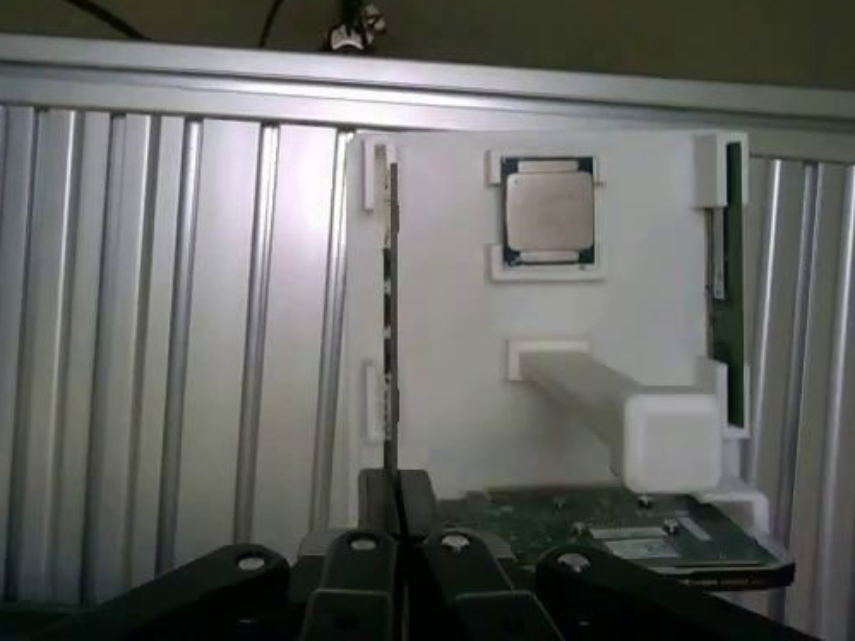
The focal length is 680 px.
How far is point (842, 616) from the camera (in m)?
0.339
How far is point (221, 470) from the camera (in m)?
0.345
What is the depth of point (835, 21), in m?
1.188
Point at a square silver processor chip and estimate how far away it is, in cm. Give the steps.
Location: (549, 194)
Opposite edges: (550, 161), (550, 261)
Size in pixels = 261 - 161 = 100 px
Physical size ≈ 4.8 cm
Depth = focal length * physical size / size in pixels = 680 * 4.8 / 100 = 32.6 cm
